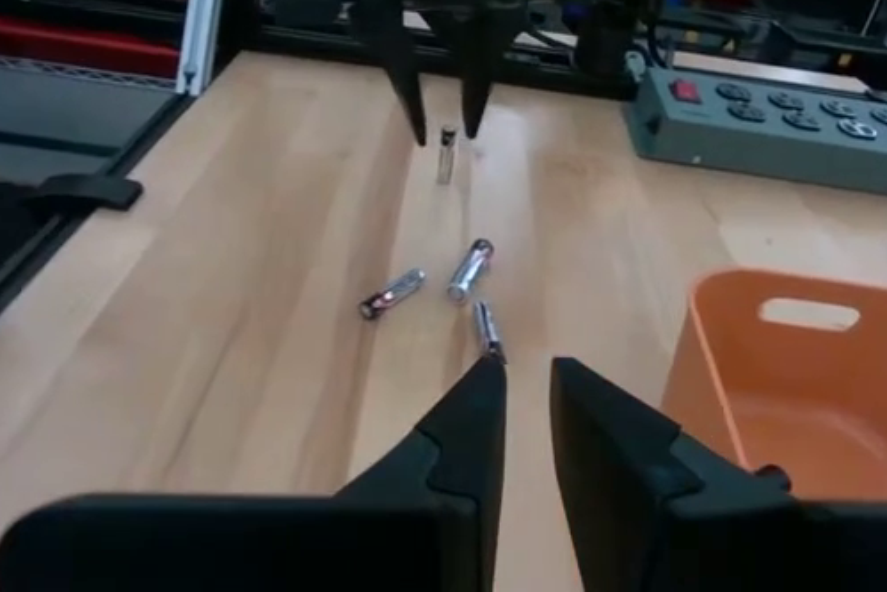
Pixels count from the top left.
Which direction, left or right from the camera's perspective, does the grey power strip travel if someone pushes it directly away from the battery @ (397, 290)?
Right
A vertical line sweeps across the photo from right to left. Which does it reach last, the grey power strip or the battery @ (397, 290)?
The battery
Which is nearer to bumping into the top border of the picture: the battery @ (397, 290) or the grey power strip?
The grey power strip
